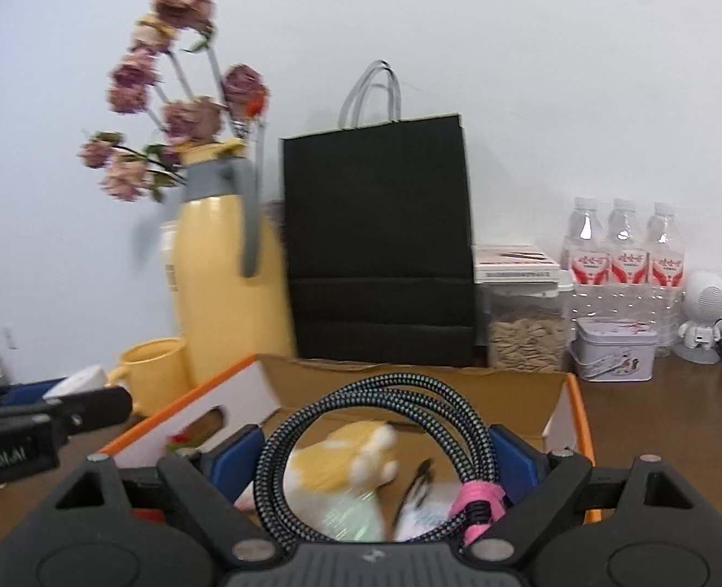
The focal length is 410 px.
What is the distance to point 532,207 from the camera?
54.9 centimetres

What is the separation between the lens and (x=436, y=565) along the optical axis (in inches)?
1.90

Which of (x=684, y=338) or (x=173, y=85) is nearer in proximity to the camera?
(x=684, y=338)

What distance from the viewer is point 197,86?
663 mm

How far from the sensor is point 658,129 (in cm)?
45.3

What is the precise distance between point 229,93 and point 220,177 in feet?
0.391

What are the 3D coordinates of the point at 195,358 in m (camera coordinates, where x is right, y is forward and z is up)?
(-0.202, 0.462, -0.075)

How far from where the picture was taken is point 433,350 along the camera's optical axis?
516 mm

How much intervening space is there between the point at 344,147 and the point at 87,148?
439 millimetres

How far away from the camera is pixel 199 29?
1.200ft

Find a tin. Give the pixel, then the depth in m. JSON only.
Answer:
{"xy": [615, 351], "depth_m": 0.423}

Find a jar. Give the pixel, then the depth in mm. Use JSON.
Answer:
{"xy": [525, 329], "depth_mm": 462}

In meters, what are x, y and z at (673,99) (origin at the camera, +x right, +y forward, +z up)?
(0.467, 0.430, 0.313)

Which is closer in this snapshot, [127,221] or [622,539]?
[622,539]

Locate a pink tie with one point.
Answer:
[481,491]

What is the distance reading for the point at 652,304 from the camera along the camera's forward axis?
46.8 cm

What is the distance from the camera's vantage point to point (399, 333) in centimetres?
52.9

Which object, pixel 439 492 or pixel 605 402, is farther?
pixel 605 402

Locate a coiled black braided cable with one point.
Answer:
(375, 416)

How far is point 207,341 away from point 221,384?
0.278 ft

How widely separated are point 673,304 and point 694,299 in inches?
1.48
